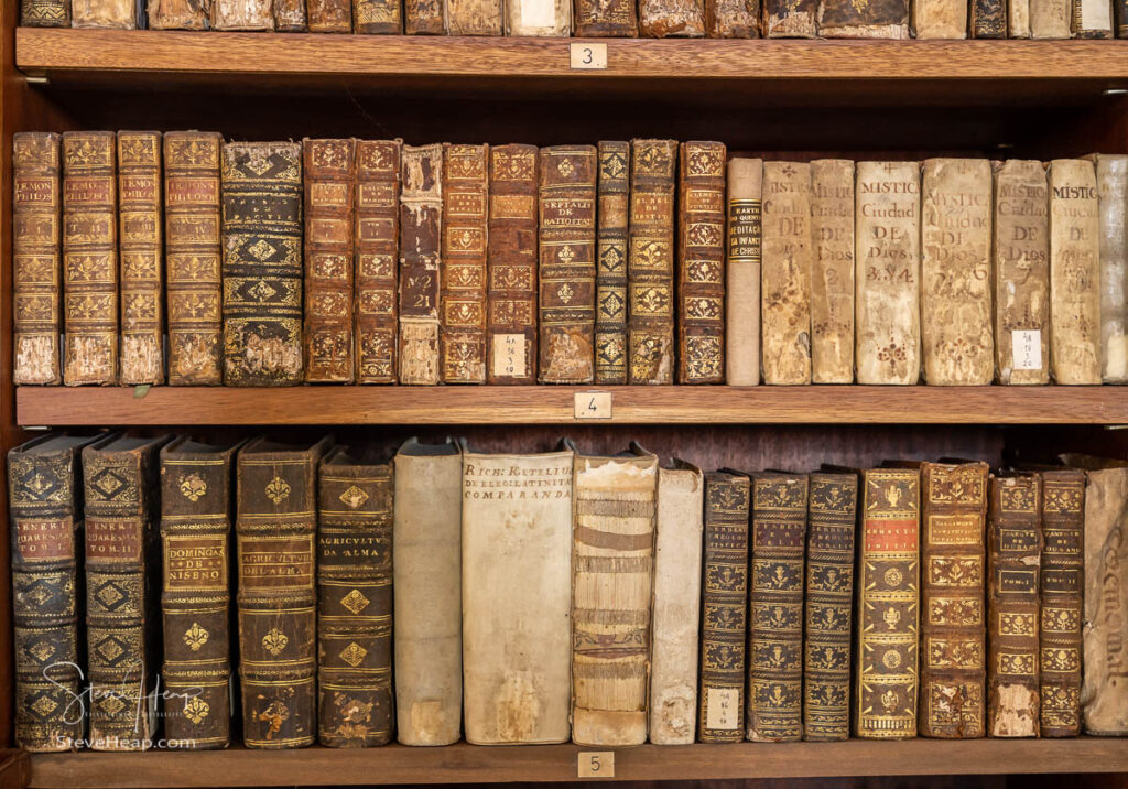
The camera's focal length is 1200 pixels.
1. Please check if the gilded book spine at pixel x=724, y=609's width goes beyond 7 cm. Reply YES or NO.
NO
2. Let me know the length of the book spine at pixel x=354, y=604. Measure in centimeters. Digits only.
22.0
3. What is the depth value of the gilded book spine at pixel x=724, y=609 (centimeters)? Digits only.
96.4
